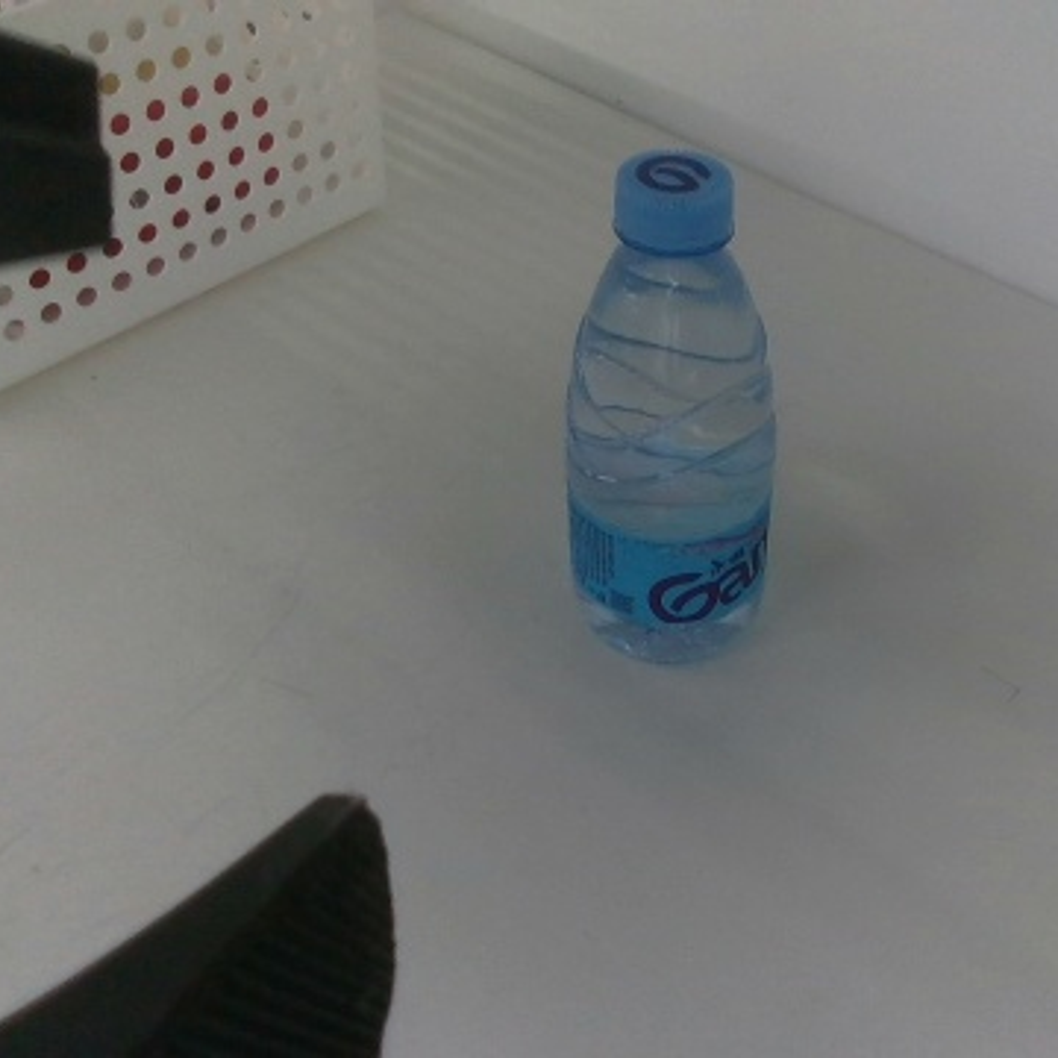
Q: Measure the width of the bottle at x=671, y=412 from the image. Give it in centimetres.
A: 6.0 cm
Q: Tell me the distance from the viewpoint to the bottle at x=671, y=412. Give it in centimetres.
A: 37.0 cm
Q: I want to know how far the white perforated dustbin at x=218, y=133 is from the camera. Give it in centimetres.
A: 53.8 cm
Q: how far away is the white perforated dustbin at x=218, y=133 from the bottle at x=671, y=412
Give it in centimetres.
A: 28.3 cm
